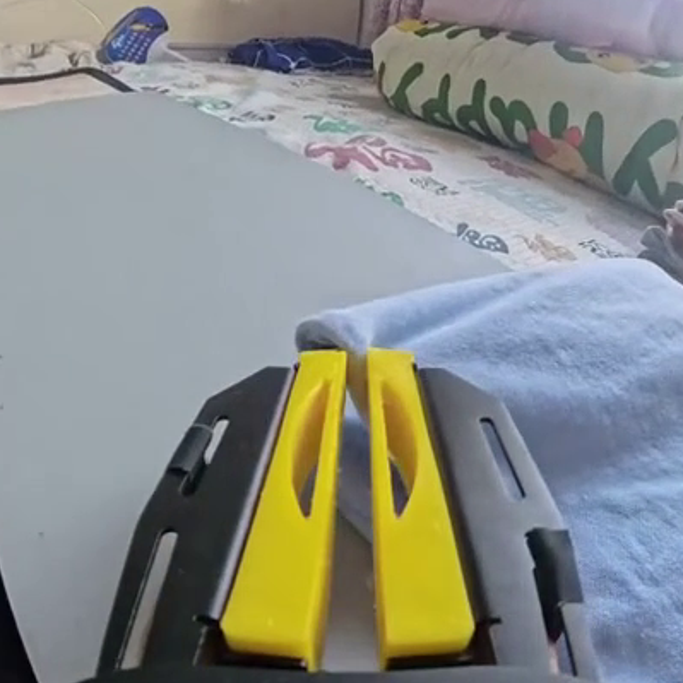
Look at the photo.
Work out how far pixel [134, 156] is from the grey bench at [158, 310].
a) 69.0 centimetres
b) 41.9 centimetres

b) 41.9 centimetres

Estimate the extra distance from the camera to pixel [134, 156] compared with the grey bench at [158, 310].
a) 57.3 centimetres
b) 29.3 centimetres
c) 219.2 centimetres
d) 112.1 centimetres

b) 29.3 centimetres

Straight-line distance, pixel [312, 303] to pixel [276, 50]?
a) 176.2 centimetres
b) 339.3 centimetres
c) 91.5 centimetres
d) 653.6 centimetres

a) 176.2 centimetres

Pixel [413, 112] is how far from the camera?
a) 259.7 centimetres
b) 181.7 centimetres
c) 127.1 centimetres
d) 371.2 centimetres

c) 127.1 centimetres

